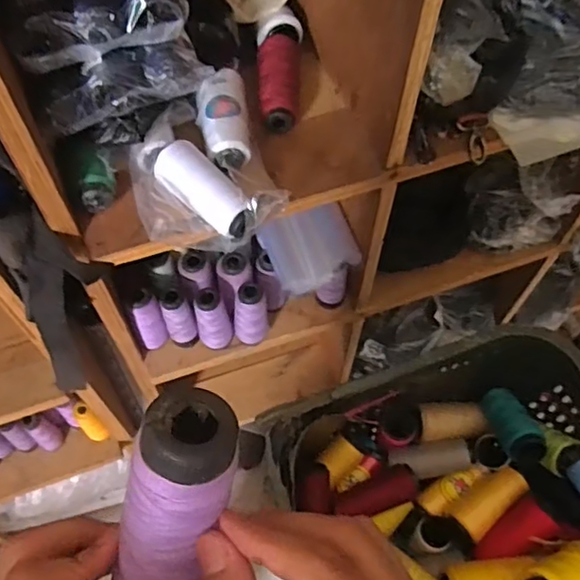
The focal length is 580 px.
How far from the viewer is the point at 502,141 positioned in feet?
2.107

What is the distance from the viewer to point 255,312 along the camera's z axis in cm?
76.6

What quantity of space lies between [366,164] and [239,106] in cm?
14.6

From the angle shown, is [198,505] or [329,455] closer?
[198,505]

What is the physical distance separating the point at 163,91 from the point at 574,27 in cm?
42.2

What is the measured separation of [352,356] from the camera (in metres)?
0.984

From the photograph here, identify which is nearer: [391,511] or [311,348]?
[391,511]

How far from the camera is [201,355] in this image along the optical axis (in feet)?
2.704

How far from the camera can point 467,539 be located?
2.350 ft

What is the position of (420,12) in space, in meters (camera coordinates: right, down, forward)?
(0.102, -0.216, 0.478)

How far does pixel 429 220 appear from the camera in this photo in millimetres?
834

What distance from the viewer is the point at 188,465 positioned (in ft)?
0.586

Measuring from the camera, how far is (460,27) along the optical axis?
56.5 centimetres

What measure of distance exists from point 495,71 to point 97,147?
15.83 inches

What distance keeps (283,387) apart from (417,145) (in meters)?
0.634

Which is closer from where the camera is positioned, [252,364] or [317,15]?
[317,15]

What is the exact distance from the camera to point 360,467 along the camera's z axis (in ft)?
2.495

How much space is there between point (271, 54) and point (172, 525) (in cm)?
57.1

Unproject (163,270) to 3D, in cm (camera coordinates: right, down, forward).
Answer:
(-17.2, -2.6, 78.3)

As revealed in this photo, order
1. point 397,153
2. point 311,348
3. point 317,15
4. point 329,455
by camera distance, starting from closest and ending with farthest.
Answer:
1. point 397,153
2. point 317,15
3. point 329,455
4. point 311,348

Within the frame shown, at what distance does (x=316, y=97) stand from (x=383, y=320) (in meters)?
0.463

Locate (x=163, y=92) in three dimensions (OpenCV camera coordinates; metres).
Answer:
(-0.113, -0.176, 0.528)

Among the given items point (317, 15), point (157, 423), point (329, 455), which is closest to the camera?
point (157, 423)
